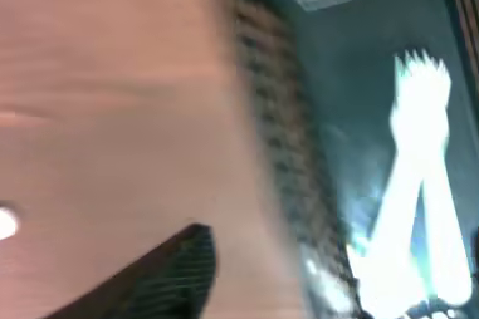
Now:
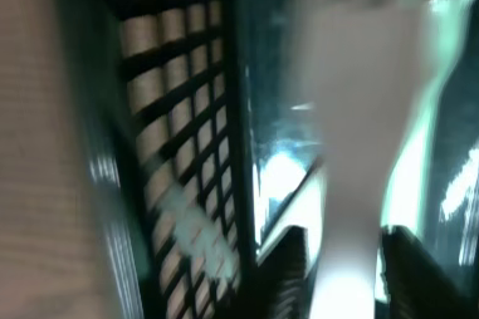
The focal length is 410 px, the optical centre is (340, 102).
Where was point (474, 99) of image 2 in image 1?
[469, 160]
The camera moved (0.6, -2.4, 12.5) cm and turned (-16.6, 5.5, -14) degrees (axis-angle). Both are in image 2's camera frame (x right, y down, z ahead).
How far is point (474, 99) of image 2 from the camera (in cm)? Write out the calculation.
Match in image 1: (469, 160)
Lens distortion: small
Without the rotation = (469, 160) rotated by (16.6, -5.5, 14) degrees = (423, 66)
Parallax in x = 423 - 474 = -51 px
Pixels from centre = 423 - 340 = 83 px
Depth = (focal length × move right - pixels from centre × move ahead) / parallax = (410 × 0.6 - 83 × 12.5) / (-51) = (246 - 1037.5) / (-51) = -791.5 / (-51) = 15.5 cm
